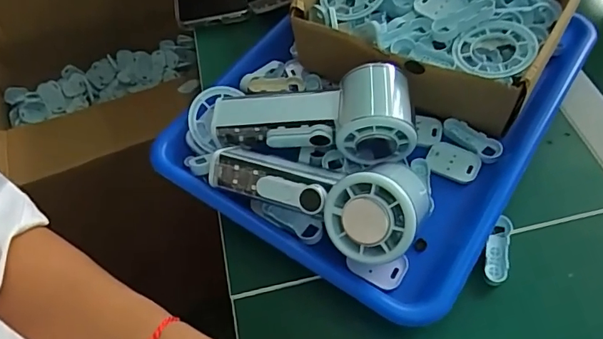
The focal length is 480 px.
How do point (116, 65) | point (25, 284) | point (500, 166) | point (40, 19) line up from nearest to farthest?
point (25, 284) → point (500, 166) → point (40, 19) → point (116, 65)

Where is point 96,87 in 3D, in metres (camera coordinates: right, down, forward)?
(-0.388, -0.154, 0.898)

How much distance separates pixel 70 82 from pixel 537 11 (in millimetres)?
806

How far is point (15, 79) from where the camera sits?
0.844 m

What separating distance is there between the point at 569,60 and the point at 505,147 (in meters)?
0.101

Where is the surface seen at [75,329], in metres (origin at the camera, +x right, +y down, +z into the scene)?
(-0.134, 0.095, 0.282)

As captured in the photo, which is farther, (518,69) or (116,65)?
(116,65)

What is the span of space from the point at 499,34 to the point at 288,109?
6.60 inches

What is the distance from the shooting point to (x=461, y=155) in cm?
37.3

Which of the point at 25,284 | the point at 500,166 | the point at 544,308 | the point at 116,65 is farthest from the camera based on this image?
the point at 116,65

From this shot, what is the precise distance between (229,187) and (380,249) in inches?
4.86

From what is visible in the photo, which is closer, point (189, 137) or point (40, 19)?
point (189, 137)

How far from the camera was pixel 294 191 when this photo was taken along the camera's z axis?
321 millimetres

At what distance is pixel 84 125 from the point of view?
72.9cm

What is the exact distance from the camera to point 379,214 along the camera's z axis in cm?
28.8

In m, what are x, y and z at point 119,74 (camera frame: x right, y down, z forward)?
(-0.346, -0.181, 0.902)

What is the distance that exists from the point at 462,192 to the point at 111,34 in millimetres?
752

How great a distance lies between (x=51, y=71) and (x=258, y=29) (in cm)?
55.4

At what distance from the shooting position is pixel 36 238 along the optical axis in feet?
1.022

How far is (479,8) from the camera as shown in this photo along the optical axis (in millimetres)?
352

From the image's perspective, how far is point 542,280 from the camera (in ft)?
1.061

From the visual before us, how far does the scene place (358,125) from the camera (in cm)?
32.8

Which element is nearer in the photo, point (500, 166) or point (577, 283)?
point (577, 283)
